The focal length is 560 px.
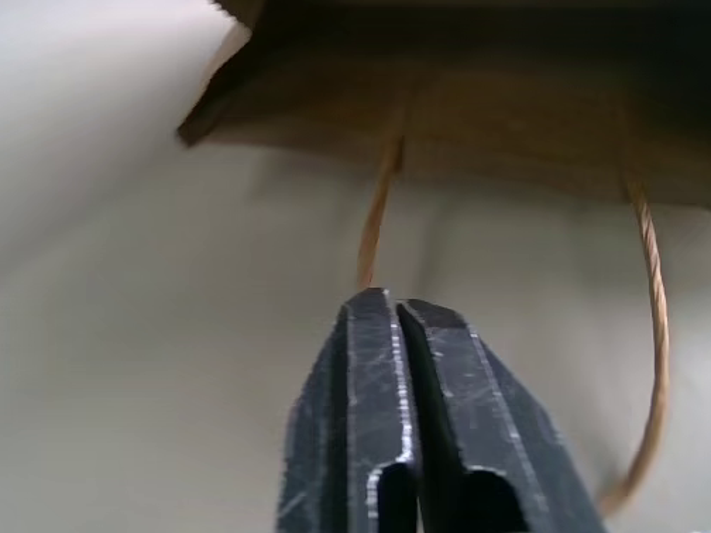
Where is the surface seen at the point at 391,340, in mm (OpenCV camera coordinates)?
(5, 10, 76)

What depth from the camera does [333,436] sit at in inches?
2.47

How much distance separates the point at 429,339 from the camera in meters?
0.08

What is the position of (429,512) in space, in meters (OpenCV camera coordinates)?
(0.009, 0.029, 0.066)

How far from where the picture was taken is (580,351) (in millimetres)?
139

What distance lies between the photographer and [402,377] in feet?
0.23

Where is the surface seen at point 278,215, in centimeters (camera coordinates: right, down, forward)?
(-2.5, -1.7, 18.2)

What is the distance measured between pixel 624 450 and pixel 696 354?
33 millimetres

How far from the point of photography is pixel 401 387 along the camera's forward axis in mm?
68

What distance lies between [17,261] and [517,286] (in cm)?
16.8

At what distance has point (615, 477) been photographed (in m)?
0.12

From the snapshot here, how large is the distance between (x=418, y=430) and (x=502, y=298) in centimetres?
8.9

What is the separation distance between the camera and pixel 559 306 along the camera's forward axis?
147 millimetres

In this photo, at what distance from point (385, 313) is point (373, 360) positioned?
11 mm

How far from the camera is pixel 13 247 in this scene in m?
0.20

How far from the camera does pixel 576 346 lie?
140 millimetres
